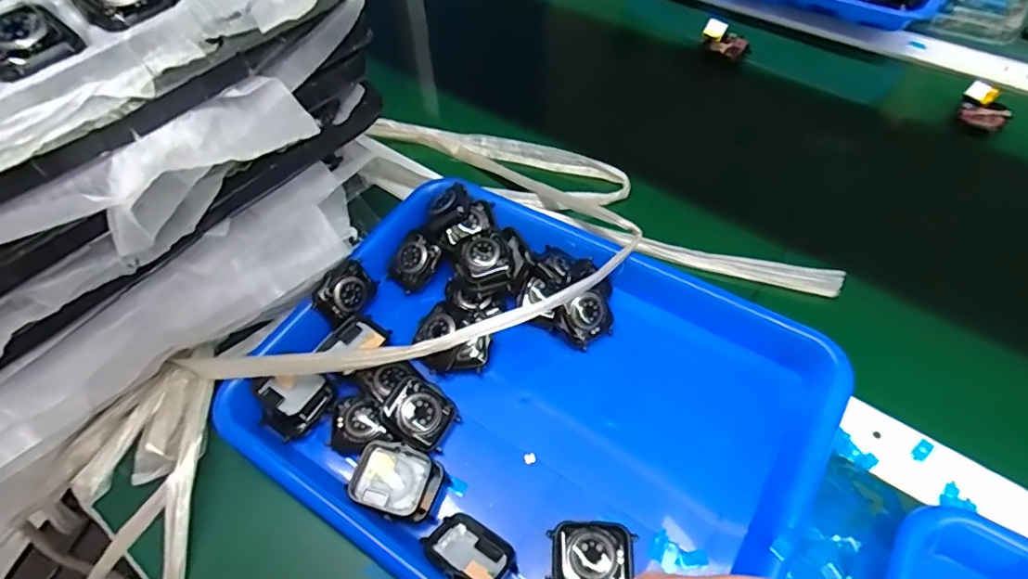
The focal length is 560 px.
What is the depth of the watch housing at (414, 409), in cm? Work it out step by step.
Opposite edges: (388, 395), (445, 435)
Real size ≈ 4.3 cm
Size in the image = √((445 − 388)² + (435 − 395)²) = 70 px
Depth = focal length × real size ÷ size in the image = 560 × 4.3 ÷ 70 = 34.4 cm
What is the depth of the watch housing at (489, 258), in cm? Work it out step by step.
Opposite edges: (457, 265), (515, 265)
Real size ≈ 4.1 cm
Size in the image = 515 − 457 = 58 px
Depth = focal length × real size ÷ size in the image = 560 × 4.1 ÷ 58 = 39.6 cm
